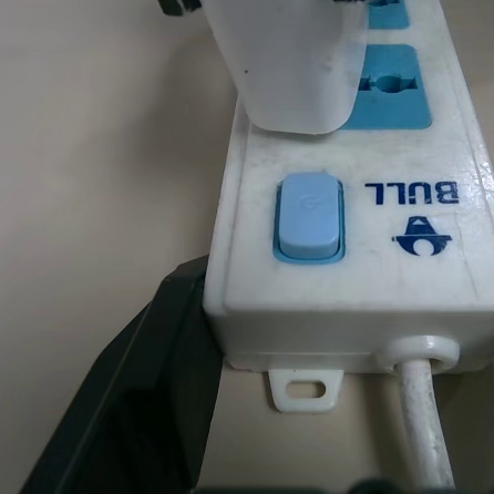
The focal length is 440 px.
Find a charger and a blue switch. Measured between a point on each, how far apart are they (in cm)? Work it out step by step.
Charger: pixel (284, 45), depth ≈ 7.2 cm
Blue switch: pixel (311, 217), depth ≈ 8.1 cm
Offset across the image ≈ 2.9 cm
Depth offset = 8.1 - 7.2 = 0.9 cm
Straight-line distance = sqrt(offset across the image^2 + depth offset^2) = sqrt(2.9^2 + 0.9^2) = 3.0 cm
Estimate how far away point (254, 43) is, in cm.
7.3
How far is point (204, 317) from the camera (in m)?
0.078
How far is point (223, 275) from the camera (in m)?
0.078
